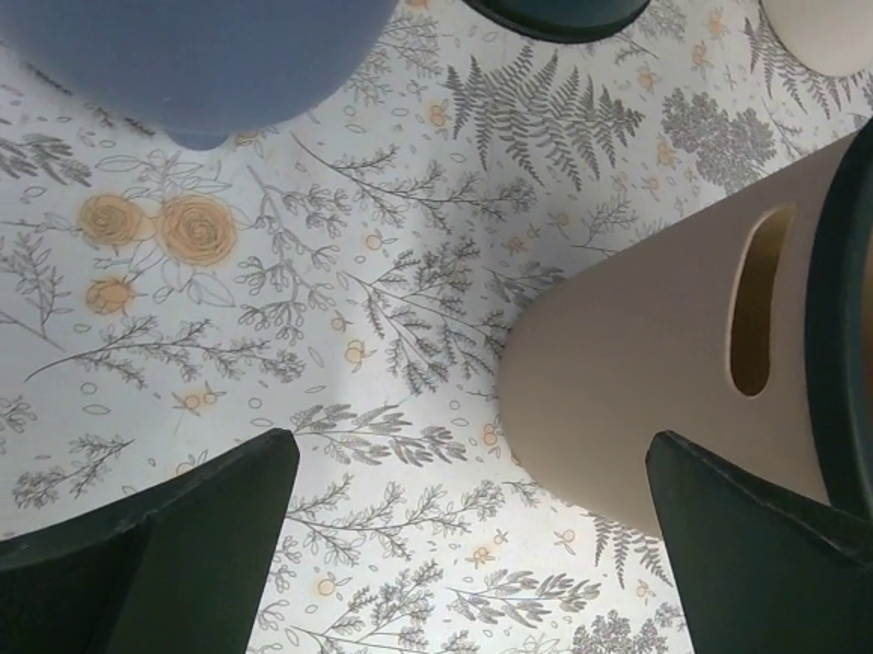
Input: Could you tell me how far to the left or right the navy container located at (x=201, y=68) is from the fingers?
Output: left: 10.6 centimetres
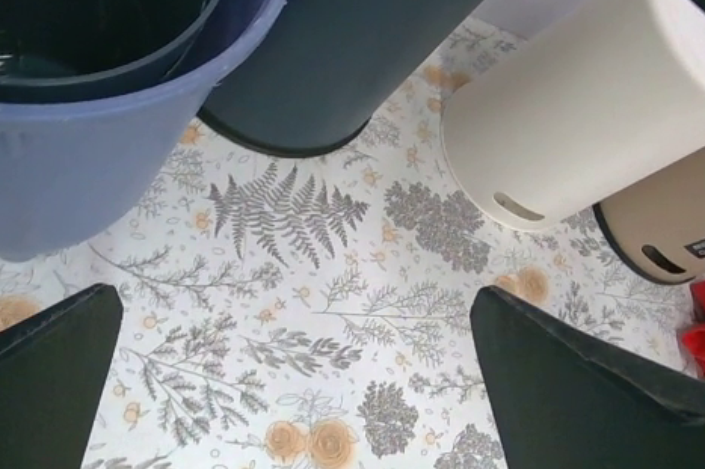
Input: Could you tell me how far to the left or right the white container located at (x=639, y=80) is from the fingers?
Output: right: 26.3 centimetres
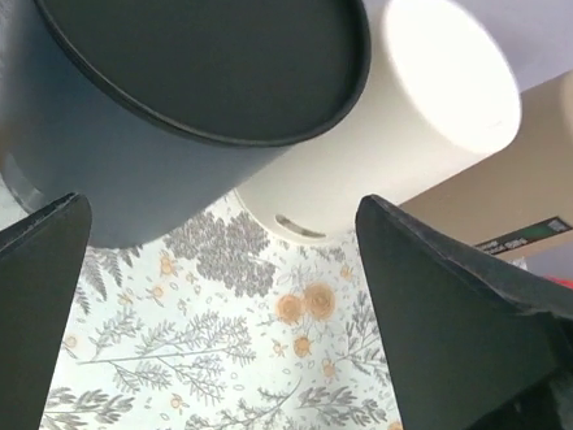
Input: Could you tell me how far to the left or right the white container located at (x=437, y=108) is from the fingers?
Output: right: 15.9 centimetres
